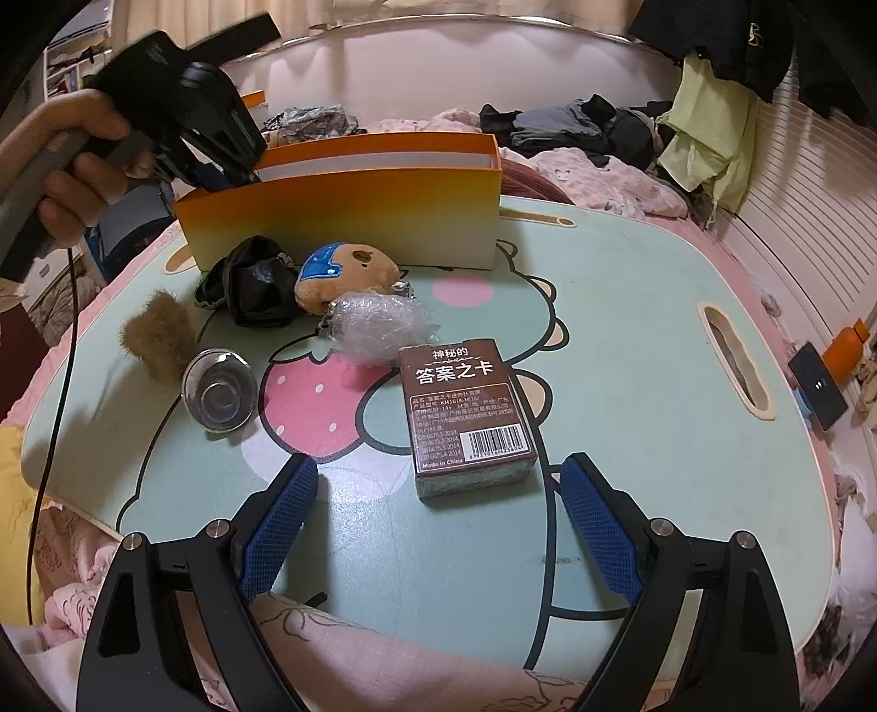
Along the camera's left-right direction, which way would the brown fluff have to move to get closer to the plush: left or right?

Right.

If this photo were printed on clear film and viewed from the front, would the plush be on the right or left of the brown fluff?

Right.

